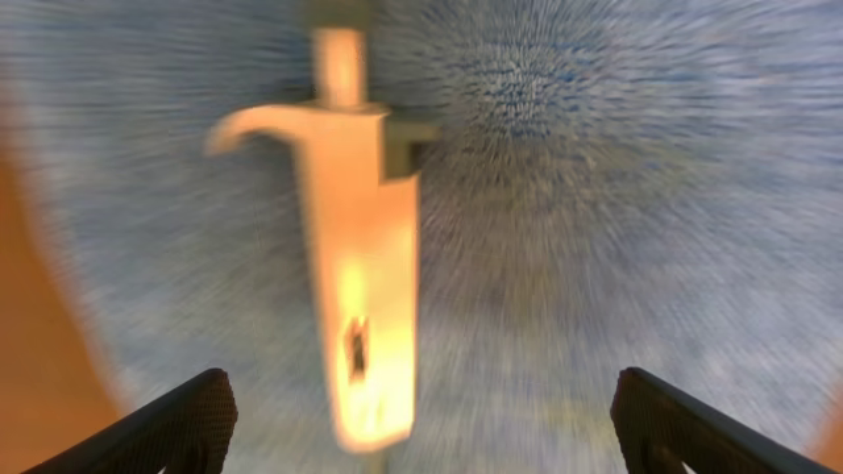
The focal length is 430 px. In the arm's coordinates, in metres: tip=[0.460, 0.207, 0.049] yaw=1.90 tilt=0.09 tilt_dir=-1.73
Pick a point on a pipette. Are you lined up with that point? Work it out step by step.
Pipette: pixel (358, 263)
Where the gripper would land: (436, 281)
Error right in the image ≈ -0.021 m
Error up in the image ≈ 0.015 m
Image right, in the arm's axes = (cos(yaw), sin(yaw)) = (cos(1.90), sin(1.90)) = (-0.323, 0.946)
Image up, in the arm's axes = (-sin(yaw), cos(yaw)) = (-0.946, -0.323)
Move = error right × image right + error up × image up = -0.021 × (-0.323, 0.946) + 0.015 × (-0.946, -0.323) = (-0.007, -0.025) m
Target = tip + move = (0.460, 0.207) + (-0.007, -0.025) = (0.453, 0.182) m
Distance to move = √((-0.007)² + (-0.025)²) = 0.026 m
Lined up (within 0.02 m)? 0.026 ≥ 0.02, so no
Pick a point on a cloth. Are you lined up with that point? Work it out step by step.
Cloth: pixel (632, 198)
Where the gripper would land: (436, 281)
Error right in the image ≈ 0.056 m
Error up in the image ≈ 0.032 m
Image right, in the arm's axes = (cos(yaw), sin(yaw)) = (cos(1.90), sin(1.90)) = (-0.323, 0.946)
Image up, in the arm's axes = (-sin(yaw), cos(yaw)) = (-0.946, -0.323)
Move = error right × image right + error up × image up = 0.056 × (-0.323, 0.946) + 0.032 × (-0.946, -0.323) = (-0.048, 0.043) m
Target = tip + move = (0.460, 0.207) + (-0.048, 0.043) = (0.412, 0.250) m
Distance to move = √((-0.048)² + 0.043²) = 0.064 m
Lined up (within 0.02 m)? 0.064 ≥ 0.02, so no
